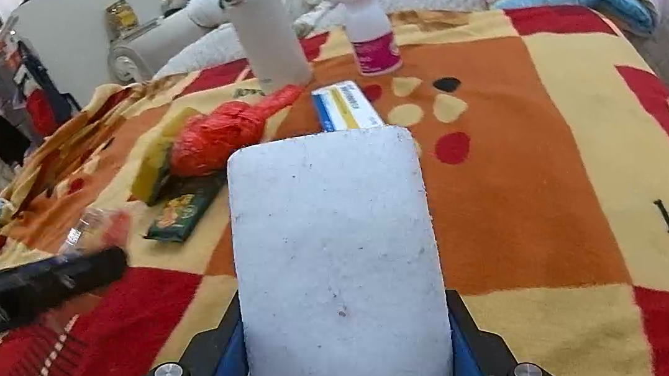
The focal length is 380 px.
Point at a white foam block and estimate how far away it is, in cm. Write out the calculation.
Location: (338, 277)
Opposite edges: (239, 297), (441, 267)
Size in pixels = √((441 - 239)² + (297 - 267)²) = 204 px
Physical size ≈ 5.5 cm
Distance = focal length · physical size / size in pixels = 380 · 5.5 / 204 = 10.2 cm
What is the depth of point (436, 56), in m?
0.389
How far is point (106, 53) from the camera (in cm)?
155.4
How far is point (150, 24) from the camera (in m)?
1.645
